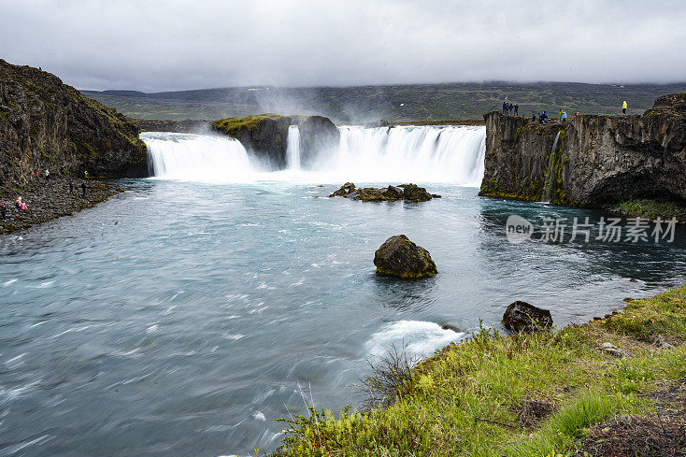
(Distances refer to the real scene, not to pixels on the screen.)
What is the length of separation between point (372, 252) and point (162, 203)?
24087 mm

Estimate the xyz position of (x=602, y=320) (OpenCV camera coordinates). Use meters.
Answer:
(7.33, 2.59, 11.19)

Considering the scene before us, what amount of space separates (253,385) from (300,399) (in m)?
1.32

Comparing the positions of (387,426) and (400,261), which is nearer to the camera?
(387,426)

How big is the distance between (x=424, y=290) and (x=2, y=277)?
1772 cm

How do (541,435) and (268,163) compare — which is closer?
(541,435)

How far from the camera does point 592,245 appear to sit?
22.8 meters

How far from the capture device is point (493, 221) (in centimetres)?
2955

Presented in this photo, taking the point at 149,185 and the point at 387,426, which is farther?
the point at 149,185

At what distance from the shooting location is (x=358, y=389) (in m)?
9.00

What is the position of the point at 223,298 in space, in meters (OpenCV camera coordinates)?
(-4.56, 2.68, 14.99)

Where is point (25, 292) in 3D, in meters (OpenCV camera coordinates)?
(-12.28, 2.49, 15.09)

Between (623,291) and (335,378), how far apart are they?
12324 mm

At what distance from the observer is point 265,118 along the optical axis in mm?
70724

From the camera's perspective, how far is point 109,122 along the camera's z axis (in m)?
51.9

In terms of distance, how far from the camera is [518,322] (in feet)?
35.9

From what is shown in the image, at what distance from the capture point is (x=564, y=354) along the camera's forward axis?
25.3 ft

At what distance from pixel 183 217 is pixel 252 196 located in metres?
12.4

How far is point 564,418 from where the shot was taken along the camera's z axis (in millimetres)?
4615

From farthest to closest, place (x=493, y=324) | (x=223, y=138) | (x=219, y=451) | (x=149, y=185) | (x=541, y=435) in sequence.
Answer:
(x=223, y=138), (x=149, y=185), (x=493, y=324), (x=219, y=451), (x=541, y=435)

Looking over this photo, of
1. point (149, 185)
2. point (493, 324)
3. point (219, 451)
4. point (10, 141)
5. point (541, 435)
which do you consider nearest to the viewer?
point (541, 435)

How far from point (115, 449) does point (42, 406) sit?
2.75 m

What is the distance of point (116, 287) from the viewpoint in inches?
628
